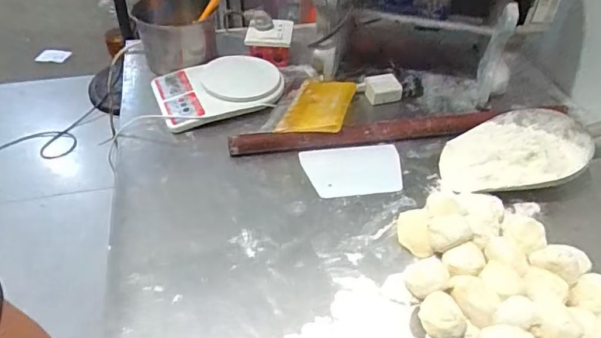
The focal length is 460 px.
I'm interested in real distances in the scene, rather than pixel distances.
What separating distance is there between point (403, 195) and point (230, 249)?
25.6cm

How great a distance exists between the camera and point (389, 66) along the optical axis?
90.0 cm

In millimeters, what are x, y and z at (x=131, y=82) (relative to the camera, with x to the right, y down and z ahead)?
(-322, -165, 884)

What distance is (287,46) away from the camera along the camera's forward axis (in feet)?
2.93

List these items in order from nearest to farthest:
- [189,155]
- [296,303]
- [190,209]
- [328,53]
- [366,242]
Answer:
1. [296,303]
2. [366,242]
3. [190,209]
4. [189,155]
5. [328,53]

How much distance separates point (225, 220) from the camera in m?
0.64

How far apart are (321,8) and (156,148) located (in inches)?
13.96

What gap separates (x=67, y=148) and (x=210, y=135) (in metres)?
1.42

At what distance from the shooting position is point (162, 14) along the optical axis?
36.52 inches

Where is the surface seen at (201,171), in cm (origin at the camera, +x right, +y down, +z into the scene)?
(-15.1, 0.4, 70.7)

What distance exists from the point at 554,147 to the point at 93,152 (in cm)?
166.4

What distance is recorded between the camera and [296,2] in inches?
60.11

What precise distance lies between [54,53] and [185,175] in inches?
80.64

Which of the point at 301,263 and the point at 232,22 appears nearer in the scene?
the point at 301,263

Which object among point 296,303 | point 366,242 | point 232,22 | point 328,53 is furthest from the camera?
point 232,22

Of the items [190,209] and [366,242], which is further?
[190,209]

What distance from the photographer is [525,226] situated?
591 mm

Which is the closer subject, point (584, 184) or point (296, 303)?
point (296, 303)

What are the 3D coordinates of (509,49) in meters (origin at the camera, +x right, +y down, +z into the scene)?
(0.328, -0.187, 0.730)

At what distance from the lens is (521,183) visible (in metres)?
0.63

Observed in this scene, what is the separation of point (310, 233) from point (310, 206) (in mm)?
49

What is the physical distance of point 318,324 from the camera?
52.5 cm

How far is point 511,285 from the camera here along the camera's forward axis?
1.733 feet
